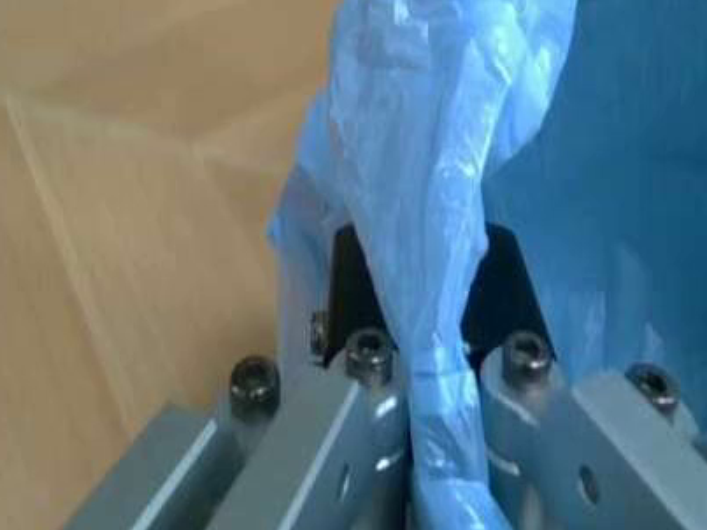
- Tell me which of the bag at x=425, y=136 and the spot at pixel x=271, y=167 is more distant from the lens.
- the spot at pixel x=271, y=167
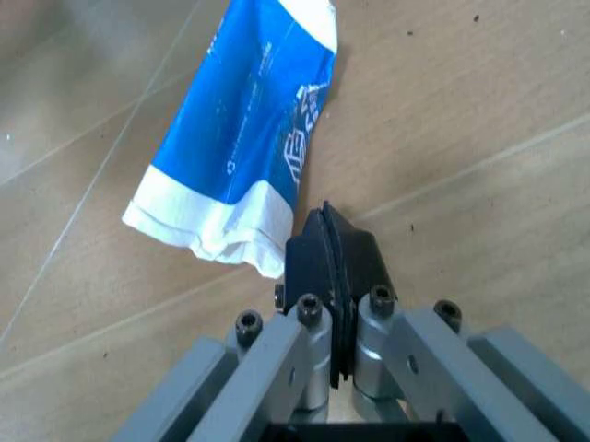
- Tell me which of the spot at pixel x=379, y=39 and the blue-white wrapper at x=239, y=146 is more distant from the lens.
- the spot at pixel x=379, y=39
